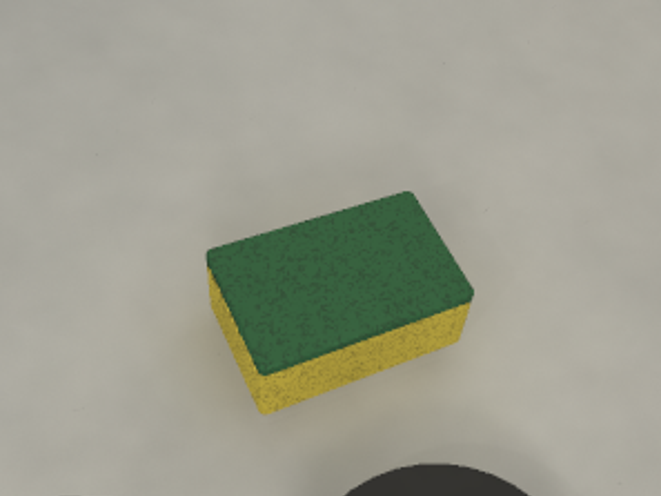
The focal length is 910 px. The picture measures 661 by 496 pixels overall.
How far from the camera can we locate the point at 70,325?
1.252 feet

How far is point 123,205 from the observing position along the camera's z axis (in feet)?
1.379

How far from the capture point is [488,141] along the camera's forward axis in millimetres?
460

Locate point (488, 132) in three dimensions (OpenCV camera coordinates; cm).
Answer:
(8.1, -6.0, 46.3)

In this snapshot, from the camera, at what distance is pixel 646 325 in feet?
1.297

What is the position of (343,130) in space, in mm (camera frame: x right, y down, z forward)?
(7, -58, 458)

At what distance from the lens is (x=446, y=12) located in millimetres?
519

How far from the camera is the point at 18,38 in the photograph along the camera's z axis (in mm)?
481

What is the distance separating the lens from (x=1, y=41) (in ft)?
1.571

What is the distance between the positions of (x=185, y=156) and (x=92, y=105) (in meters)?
0.054

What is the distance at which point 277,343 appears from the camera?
337 millimetres
